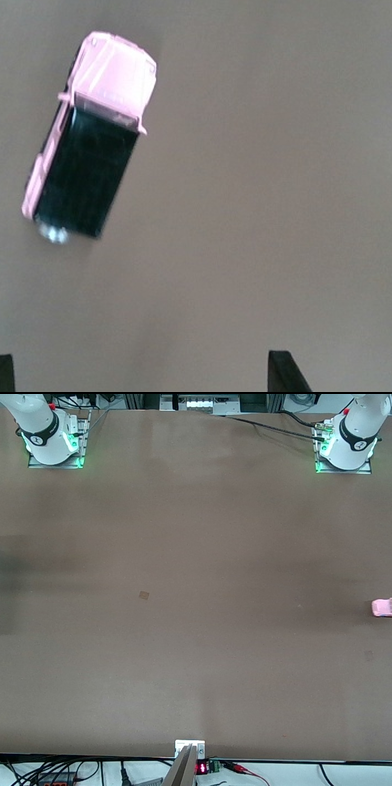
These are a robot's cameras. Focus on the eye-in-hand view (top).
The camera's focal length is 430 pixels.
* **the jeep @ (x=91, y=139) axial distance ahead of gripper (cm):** 9
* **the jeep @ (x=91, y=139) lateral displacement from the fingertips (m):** 0.04 left
